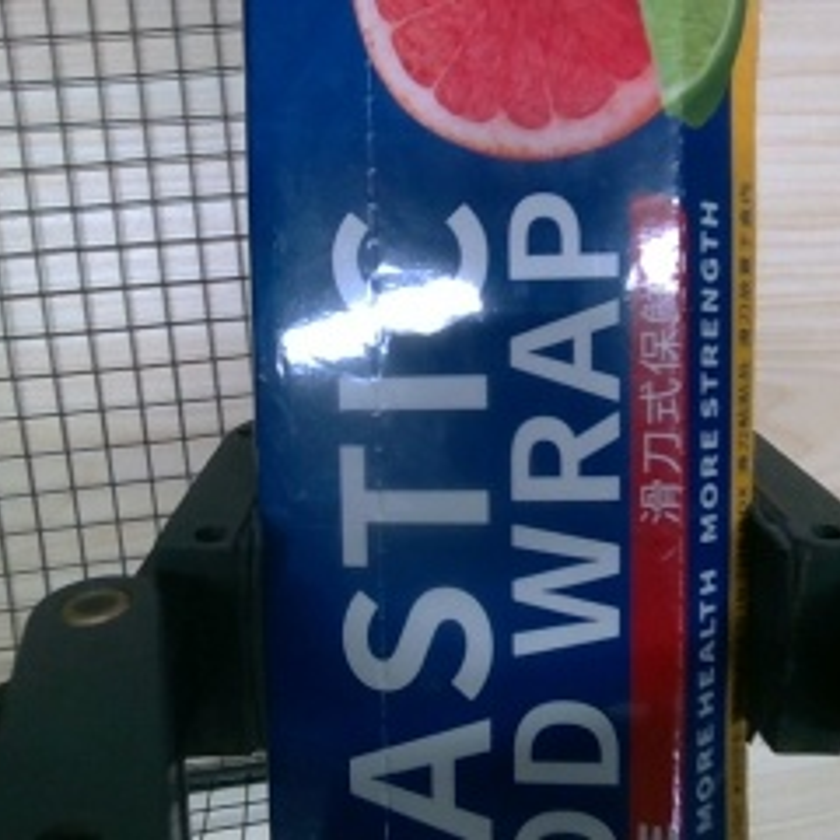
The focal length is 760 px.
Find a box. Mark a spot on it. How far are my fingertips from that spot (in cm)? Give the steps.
Where the fingertips would meet: at (478, 470), depth ≈ 11.4 cm
Box: at (502, 183), depth ≈ 7.1 cm
Forward = object depth − fingertip depth = 7.1 − 11.4 = -4.3 cm
Right of the fingertips ≈ -0.1 cm
Down from the fingertips ≈ -3.0 cm
Total distance = √(forward² + right² + down²) = √((-4.3)² + (-0.1)² + (-3.0)²) = 5.2 cm
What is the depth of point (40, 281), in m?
0.242
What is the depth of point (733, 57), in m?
0.070
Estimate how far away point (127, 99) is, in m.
0.239
